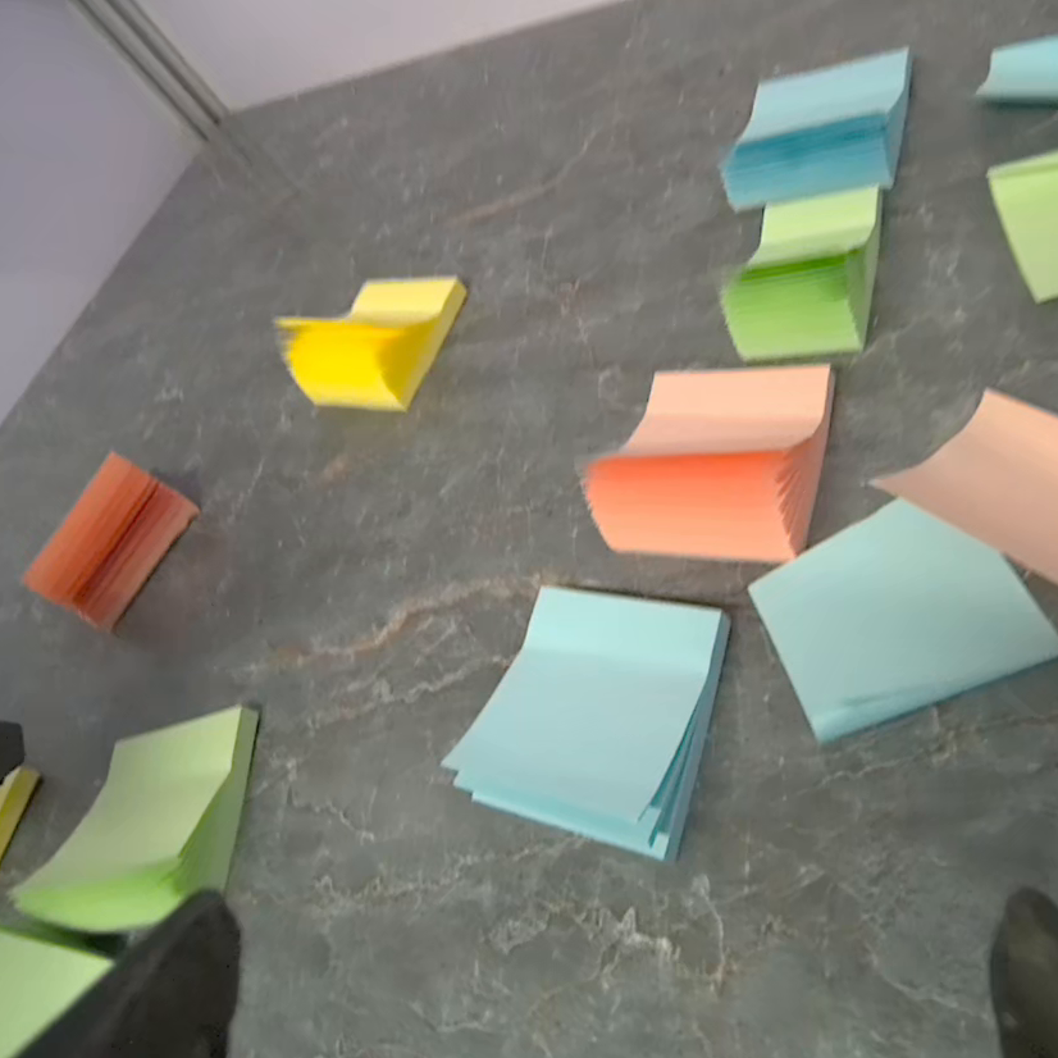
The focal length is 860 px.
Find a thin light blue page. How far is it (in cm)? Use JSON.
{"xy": [901, 615], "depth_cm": 27.5}
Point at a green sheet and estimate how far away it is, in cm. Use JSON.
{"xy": [150, 844], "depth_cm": 34.5}
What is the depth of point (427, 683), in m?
0.351
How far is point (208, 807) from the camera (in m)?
0.345
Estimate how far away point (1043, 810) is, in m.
0.232
